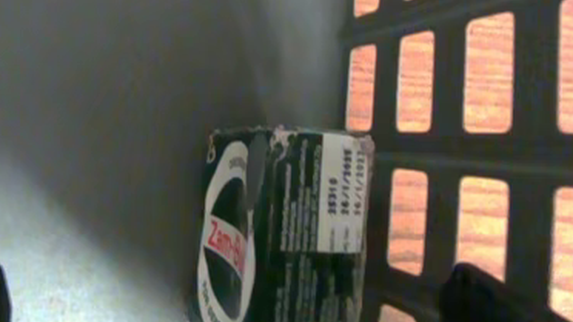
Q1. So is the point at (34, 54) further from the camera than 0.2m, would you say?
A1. No

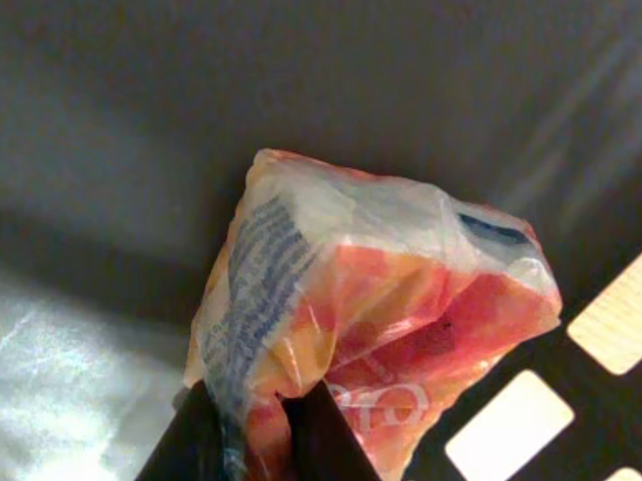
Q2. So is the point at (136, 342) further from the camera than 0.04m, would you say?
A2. Yes

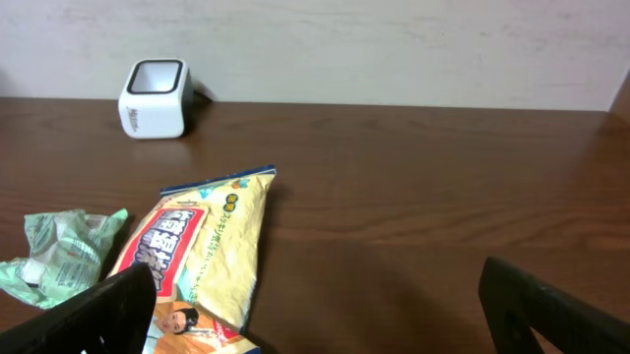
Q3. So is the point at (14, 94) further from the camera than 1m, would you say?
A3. No

